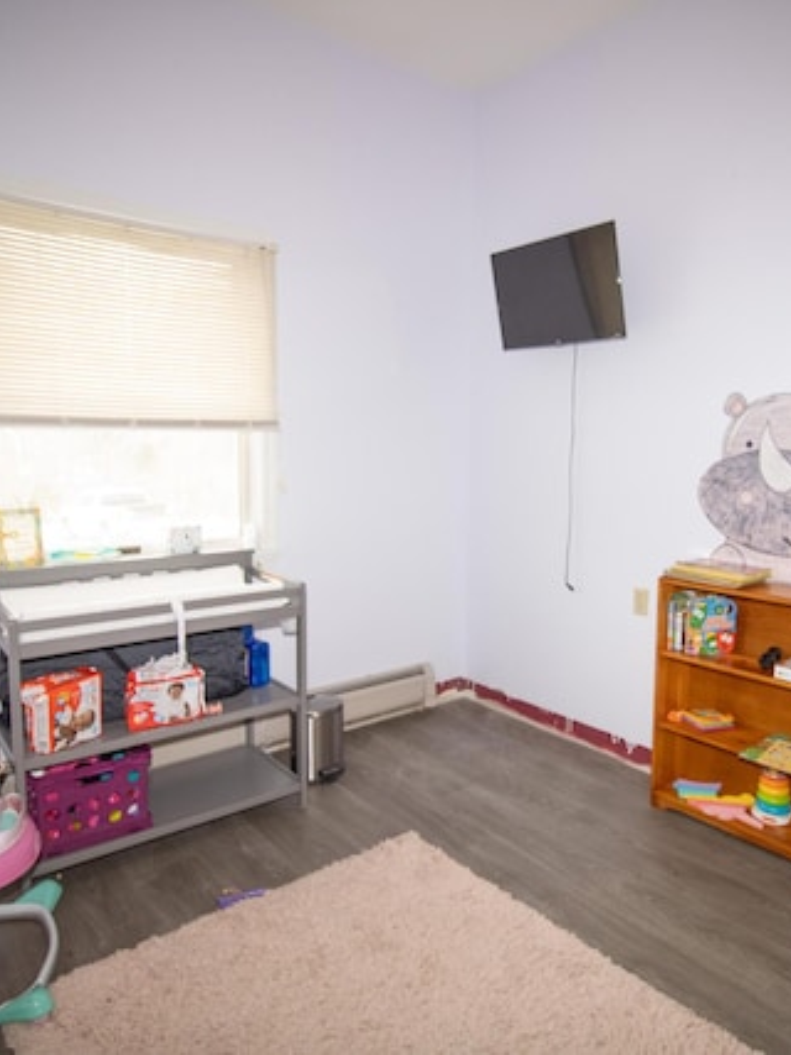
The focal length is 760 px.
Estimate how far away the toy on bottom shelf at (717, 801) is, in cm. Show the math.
Opposite edges: (672, 789), (760, 819)
True span ≈ 33.2 cm
Apparent span = √((760 − 672)² + (819 − 789)²) = 93 px
Distance = focal length × true span ÷ apparent span = 760 × 33.2 ÷ 93 = 271.3 cm
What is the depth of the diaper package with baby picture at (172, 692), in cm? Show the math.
Opposite edges: (124, 691), (206, 691)
True span ≈ 26.8 cm
Apparent span = 206 − 124 = 82 px
Distance = focal length × true span ÷ apparent span = 760 × 26.8 ÷ 82 = 248.4 cm
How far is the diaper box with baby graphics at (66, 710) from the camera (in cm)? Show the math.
Opposite edges: (58, 672), (58, 752)
True span ≈ 24.2 cm
Apparent span = 752 − 672 = 80 px
Distance = focal length × true span ÷ apparent span = 760 × 24.2 ÷ 80 = 229.9 cm
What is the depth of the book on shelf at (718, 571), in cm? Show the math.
Opposite edges: (670, 565), (767, 581)
True span ≈ 34.6 cm
Apparent span = √((767 − 670)² + (581 − 565)²) = 98 px
Distance = focal length × true span ÷ apparent span = 760 × 34.6 ÷ 98 = 268.3 cm
